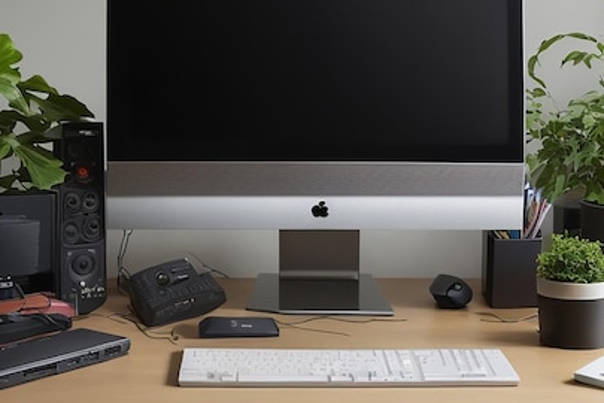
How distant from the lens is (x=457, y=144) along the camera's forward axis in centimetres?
162

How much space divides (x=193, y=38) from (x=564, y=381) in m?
0.82

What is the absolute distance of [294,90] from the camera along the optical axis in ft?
5.24

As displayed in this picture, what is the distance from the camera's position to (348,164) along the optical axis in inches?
62.7

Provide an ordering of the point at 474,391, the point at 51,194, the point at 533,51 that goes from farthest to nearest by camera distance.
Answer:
the point at 533,51
the point at 51,194
the point at 474,391

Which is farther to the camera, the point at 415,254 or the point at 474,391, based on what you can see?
the point at 415,254

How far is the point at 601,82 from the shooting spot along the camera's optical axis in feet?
5.61

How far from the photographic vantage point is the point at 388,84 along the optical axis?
5.27 ft

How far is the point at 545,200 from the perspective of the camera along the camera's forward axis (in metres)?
1.70

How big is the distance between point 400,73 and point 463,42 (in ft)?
0.40

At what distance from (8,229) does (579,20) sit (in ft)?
4.11

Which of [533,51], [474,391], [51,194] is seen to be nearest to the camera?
[474,391]

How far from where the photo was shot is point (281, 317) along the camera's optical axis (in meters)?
1.58

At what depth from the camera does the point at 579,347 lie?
1404mm

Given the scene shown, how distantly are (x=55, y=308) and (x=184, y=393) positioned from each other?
426mm

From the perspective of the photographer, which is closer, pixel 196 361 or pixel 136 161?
pixel 196 361

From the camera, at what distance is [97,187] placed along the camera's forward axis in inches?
64.3

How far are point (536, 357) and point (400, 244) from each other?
0.68 meters

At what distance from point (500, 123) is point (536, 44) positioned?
43 centimetres

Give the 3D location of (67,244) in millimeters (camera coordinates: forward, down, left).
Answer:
(1611, 74, 410)

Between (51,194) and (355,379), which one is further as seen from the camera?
(51,194)

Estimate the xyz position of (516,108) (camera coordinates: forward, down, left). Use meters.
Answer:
(1.62, -0.16, -0.37)

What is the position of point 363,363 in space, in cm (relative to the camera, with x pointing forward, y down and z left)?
(128, 22, -8)
